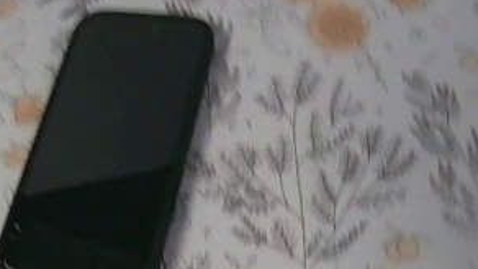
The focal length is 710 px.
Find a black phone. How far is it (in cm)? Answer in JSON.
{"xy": [82, 241], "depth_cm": 31.7}
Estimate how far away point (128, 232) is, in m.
0.32
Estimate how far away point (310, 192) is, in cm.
31.6
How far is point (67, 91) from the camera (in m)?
0.35
